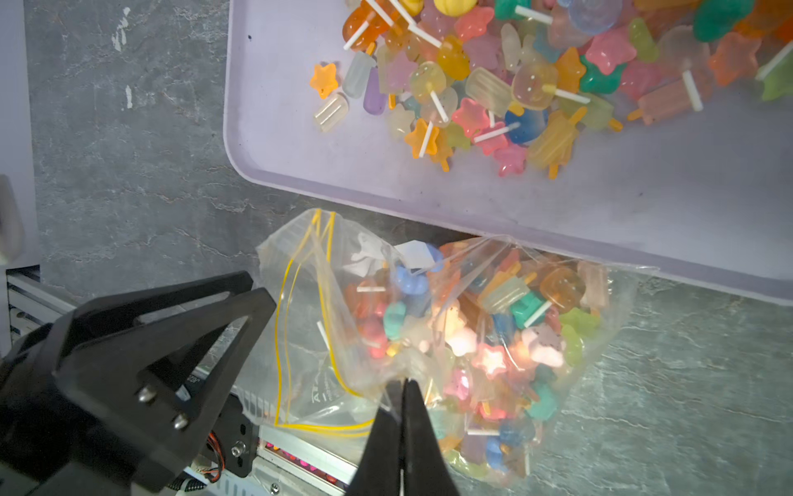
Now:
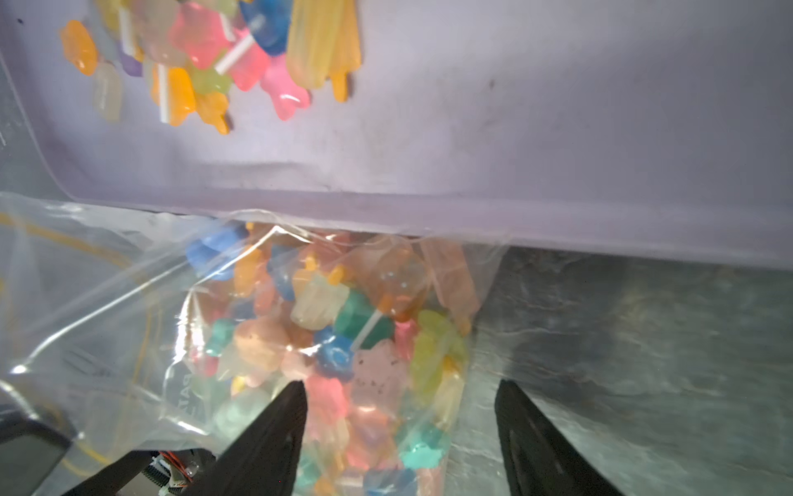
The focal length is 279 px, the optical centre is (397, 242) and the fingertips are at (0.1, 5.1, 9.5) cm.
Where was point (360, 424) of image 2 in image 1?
[510, 380]
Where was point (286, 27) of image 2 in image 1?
[534, 135]
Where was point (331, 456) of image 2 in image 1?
[477, 407]
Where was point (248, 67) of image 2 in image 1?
[492, 143]
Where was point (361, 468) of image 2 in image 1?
[496, 417]
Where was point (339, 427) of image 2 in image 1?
[490, 384]
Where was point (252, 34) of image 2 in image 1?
[508, 129]
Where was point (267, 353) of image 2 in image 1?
[457, 323]
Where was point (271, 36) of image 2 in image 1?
[519, 134]
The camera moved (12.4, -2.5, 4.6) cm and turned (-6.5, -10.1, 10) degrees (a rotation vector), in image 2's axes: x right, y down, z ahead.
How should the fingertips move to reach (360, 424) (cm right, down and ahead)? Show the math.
Same point in image 1: (510, 380)
Lens distortion: small
With the camera's turn undone = (510, 380) rotated by (6.5, 10.1, -10) degrees = (587, 327)
Shift in x = 587 - 360 = 227 px
Pixels from centre = 587 - 397 = 190 px
Depth = (focal length * move right - pixels from centre * move ahead) / shift = (279 * 12.4 - 190 * 4.6) / 227 = (3459.6 - 874) / 227 = 2585.6 / 227 = 11.4 cm
Right of the camera: about -1.5 cm
Down from the camera: about 7.0 cm
From the fingertips = (right, down, depth) - fingertips = (-1.5, 7.0, 11.4) - (0.1, 5.1, 9.5) = (-1.6, 1.9, 1.9) cm
Would closing now pinch that exact spot? no
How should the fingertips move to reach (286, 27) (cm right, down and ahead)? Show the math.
Same point in image 1: (534, 135)
Lens distortion: small
With the camera's turn undone = (534, 135) rotated by (6.5, 10.1, -10) degrees = (584, 51)
Shift in x = 584 - 286 = 298 px
Pixels from centre = 584 - 397 = 187 px
Depth = (focal length * move right - pixels from centre * move ahead) / shift = (279 * 12.4 - 187 * 4.6) / 298 = (3459.6 - 860.2) / 298 = 2599.4 / 298 = 8.7 cm
Right of the camera: about -3.5 cm
Down from the camera: about -6.3 cm
From the fingertips = (right, down, depth) - fingertips = (-3.5, -6.3, 8.7) - (0.1, 5.1, 9.5) = (-3.6, -11.4, -0.8) cm
Would closing now pinch that exact spot? no
